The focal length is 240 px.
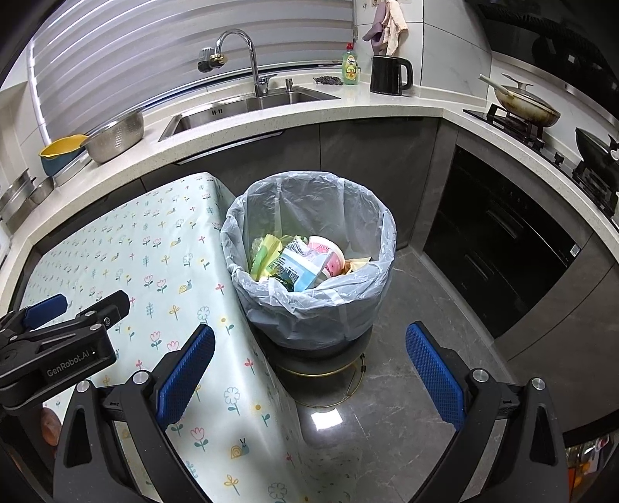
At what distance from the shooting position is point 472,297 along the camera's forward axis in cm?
90.2

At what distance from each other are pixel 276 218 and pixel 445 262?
0.915m

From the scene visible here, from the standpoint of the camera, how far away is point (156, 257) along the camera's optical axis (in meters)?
0.306

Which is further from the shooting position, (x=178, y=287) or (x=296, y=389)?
(x=296, y=389)

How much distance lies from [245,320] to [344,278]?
0.121m

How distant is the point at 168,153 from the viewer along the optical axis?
467 mm

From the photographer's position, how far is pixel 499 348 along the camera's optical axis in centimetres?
76.9

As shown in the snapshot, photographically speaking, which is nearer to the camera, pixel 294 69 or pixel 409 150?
pixel 409 150

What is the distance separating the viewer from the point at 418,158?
2.691 feet

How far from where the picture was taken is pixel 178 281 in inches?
10.79

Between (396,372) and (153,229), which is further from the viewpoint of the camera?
(396,372)

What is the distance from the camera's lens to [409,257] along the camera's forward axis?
48.37 inches

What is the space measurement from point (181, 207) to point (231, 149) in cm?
25.0

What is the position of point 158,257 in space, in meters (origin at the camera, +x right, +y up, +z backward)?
(-0.229, 0.004, -0.307)

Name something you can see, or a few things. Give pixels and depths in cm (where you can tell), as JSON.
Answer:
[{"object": "dark oven", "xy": [503, 248], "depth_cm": 66.6}, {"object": "pink-white cup", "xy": [327, 247]}, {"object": "trash bin", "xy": [310, 310], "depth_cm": 25.3}, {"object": "blue-white carton", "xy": [298, 267], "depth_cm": 33.5}, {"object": "pan", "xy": [526, 105]}]

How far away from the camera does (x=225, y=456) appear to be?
0.477 ft

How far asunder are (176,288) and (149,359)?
0.097 metres

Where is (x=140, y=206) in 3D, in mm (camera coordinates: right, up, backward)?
(-369, 116, -415)
